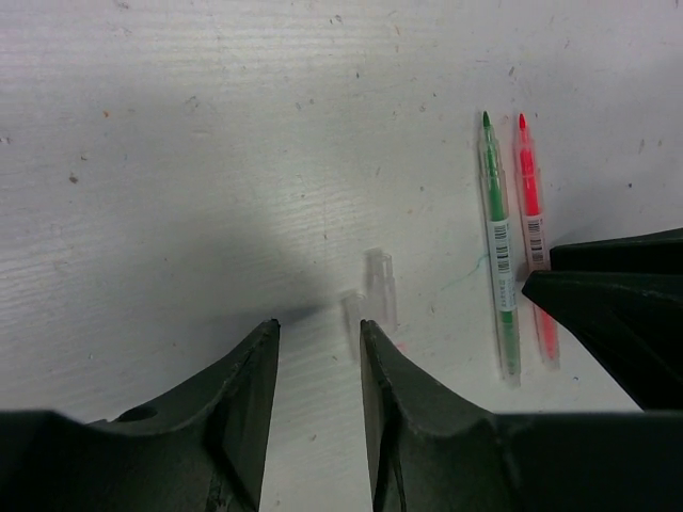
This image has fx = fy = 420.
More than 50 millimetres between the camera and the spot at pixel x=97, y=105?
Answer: Yes.
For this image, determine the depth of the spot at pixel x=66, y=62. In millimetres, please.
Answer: 109 millimetres.
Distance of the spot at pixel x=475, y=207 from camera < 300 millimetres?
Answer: Yes.
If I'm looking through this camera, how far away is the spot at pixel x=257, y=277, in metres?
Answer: 0.150 metres.
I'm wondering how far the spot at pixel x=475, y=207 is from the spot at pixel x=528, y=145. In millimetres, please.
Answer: 36 millimetres.
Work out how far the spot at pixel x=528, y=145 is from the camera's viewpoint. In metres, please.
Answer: 0.182 metres.
